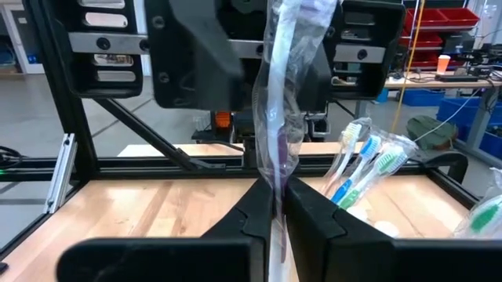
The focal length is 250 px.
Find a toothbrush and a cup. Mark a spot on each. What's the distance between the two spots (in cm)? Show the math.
Toothbrush: pixel (393, 157), depth ≈ 26.5 cm
Cup: pixel (443, 61), depth ≈ 233.8 cm
Offset across the image ≈ 181.0 cm
Depth offset = 233.8 - 26.5 = 207.3 cm
Straight-line distance = sqrt(offset across the image^2 + depth offset^2) = sqrt(181.0^2 + 207.3^2) = 275.2 cm
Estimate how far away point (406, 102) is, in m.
3.410
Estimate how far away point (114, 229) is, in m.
0.400
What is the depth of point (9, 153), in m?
0.573
